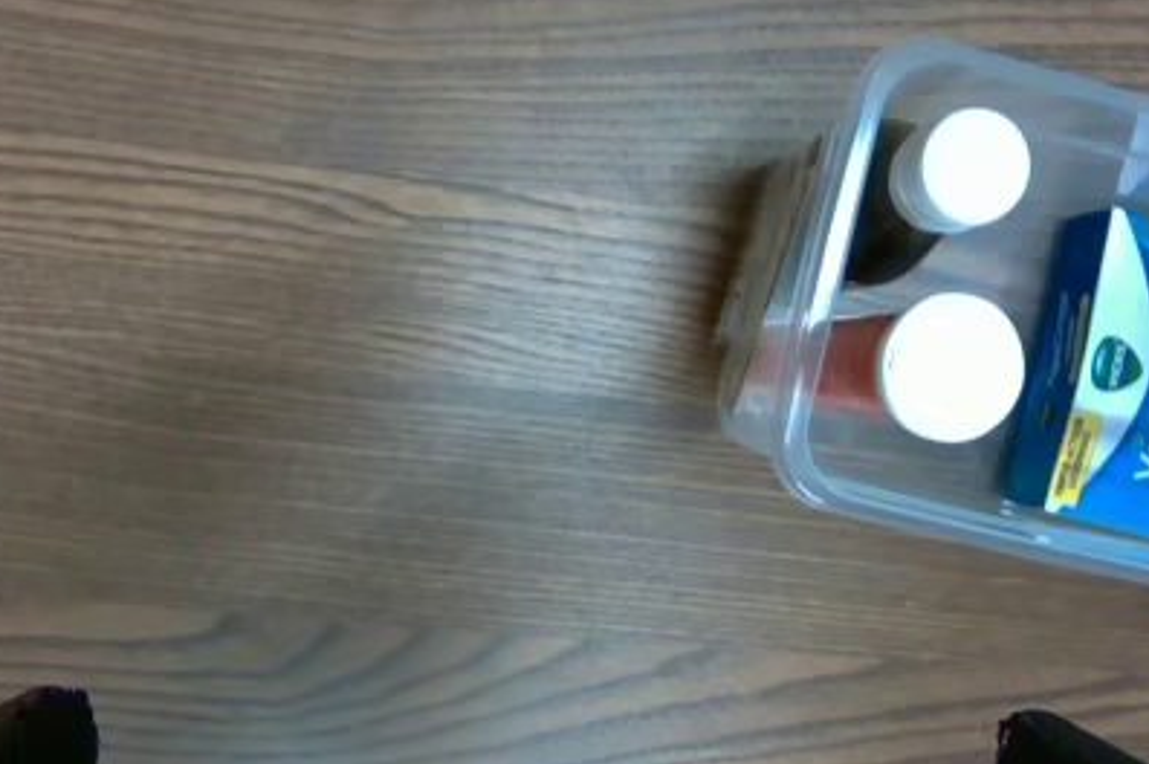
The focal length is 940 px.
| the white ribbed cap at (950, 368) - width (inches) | 1.3 |
